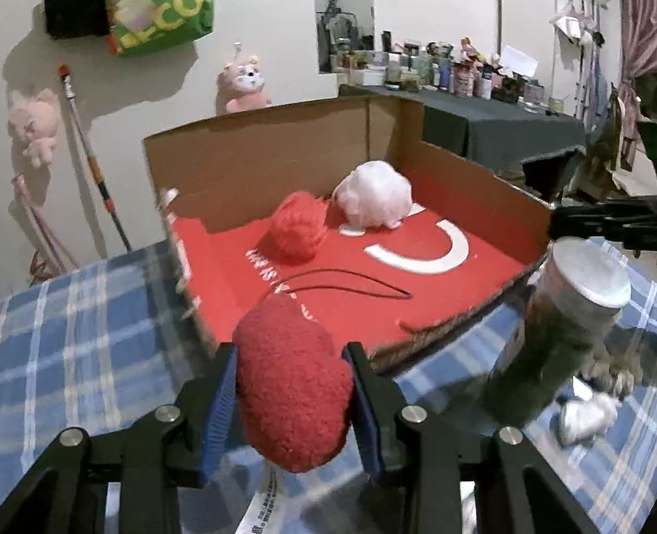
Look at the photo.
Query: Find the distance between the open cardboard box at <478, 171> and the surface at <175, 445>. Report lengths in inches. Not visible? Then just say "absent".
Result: Just about 16.2 inches.
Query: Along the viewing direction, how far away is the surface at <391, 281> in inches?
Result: 12.4 inches.
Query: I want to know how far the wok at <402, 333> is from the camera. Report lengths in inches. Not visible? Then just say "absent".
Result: absent
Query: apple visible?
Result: no
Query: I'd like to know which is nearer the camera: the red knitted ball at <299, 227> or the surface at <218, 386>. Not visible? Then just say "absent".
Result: The surface at <218, 386> sits closer.
